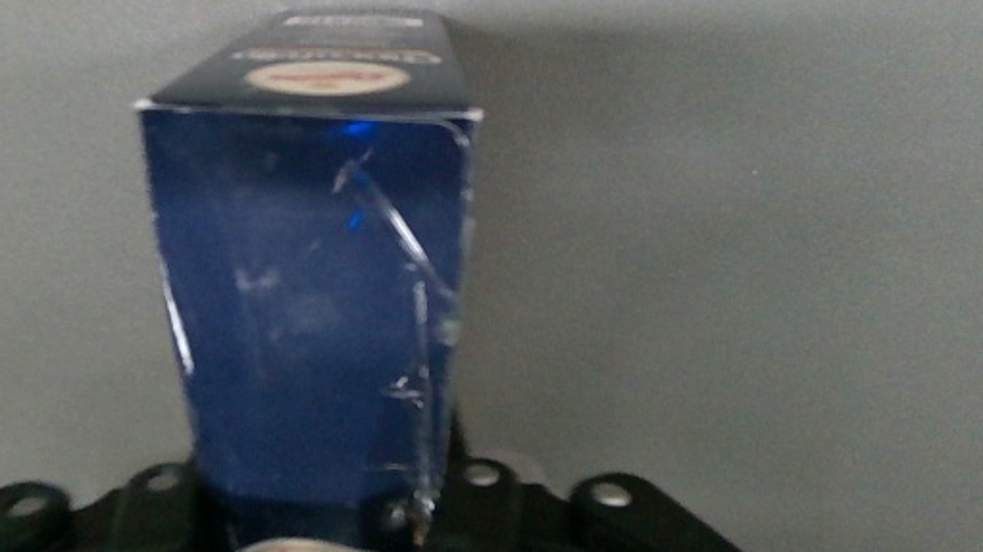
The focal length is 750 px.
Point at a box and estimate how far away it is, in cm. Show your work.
Pixel: (308, 154)
Edges: (167, 303), (463, 262)
Size in the image = √((463 - 167)² + (303 - 262)²) = 299 px
True size ≈ 3.8 cm
Depth = focal length · true size / size in the image = 750 · 3.8 / 299 = 9.5 cm
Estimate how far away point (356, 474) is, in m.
0.10
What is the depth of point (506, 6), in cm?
16.8
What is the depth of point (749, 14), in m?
0.17
